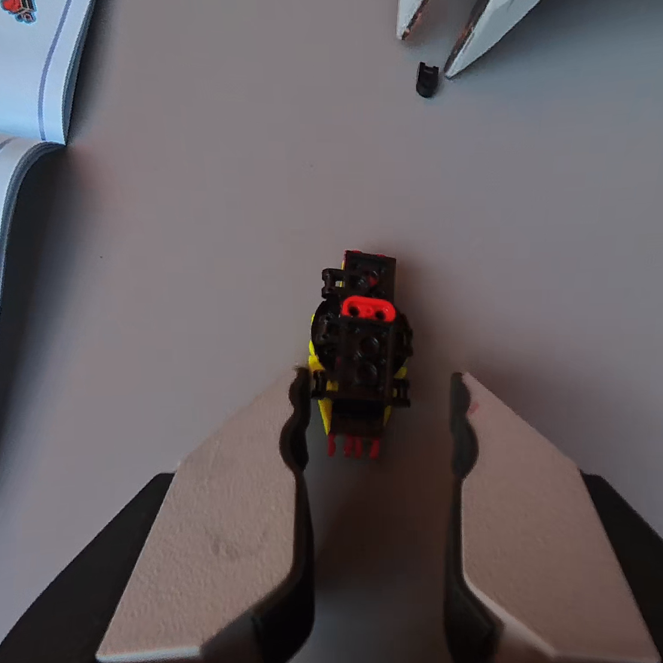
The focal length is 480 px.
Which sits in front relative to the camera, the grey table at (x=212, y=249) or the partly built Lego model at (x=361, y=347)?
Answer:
The partly built Lego model
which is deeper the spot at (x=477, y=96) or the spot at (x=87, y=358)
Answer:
The spot at (x=477, y=96)
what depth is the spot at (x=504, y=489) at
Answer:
Around 8.2 centimeters
